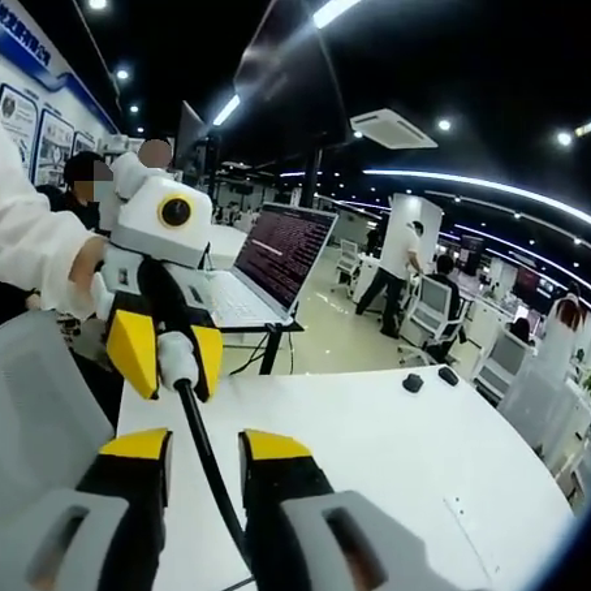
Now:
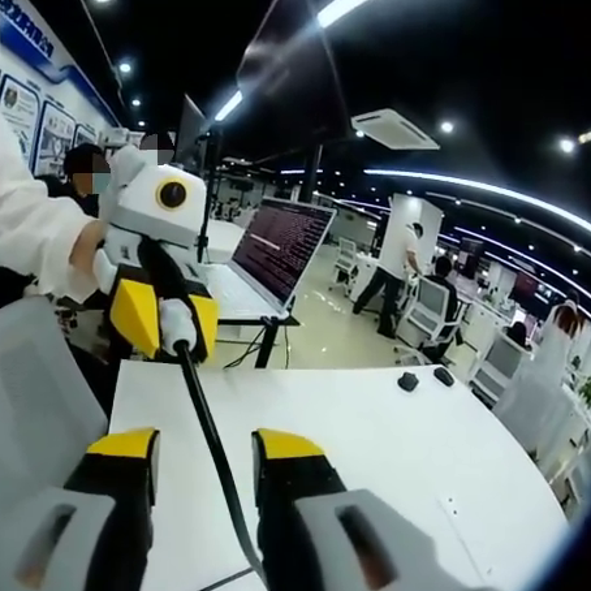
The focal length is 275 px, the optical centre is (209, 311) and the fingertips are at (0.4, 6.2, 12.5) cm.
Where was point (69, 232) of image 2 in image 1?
[69, 248]
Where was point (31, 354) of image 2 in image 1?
[36, 365]
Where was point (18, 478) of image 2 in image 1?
[25, 487]
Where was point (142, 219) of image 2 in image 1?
[143, 238]
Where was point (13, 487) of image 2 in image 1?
[19, 496]
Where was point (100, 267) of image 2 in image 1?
[98, 293]
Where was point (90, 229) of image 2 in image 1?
[90, 246]
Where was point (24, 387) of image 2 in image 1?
[29, 398]
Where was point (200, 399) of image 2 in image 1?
[198, 425]
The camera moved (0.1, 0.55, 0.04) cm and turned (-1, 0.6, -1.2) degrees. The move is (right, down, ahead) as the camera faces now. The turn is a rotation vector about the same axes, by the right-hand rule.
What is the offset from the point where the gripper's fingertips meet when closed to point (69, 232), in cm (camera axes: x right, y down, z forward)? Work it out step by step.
Same point in image 1: (69, 248)
Lens distortion: too large to triangulate
Depth by eye ≈ 27.2 cm
Right of the camera ≈ -15.8 cm
Down from the camera ≈ -8.9 cm
Offset = (right, down, depth) - fingertips = (-15.8, -8.9, 27.2) - (0.4, 6.2, 12.5) = (-16.2, -15.1, 14.7) cm
Between the fingers? no
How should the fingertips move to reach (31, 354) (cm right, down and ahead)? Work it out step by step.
Same point in image 1: (36, 365)
Lens distortion: too large to triangulate
Depth by eye ≈ 27.8 cm
Right of the camera ≈ -21.4 cm
Down from the camera ≈ 5.2 cm
Offset = (right, down, depth) - fingertips = (-21.4, 5.2, 27.8) - (0.4, 6.2, 12.5) = (-21.8, -1.0, 15.3) cm
Between the fingers? no
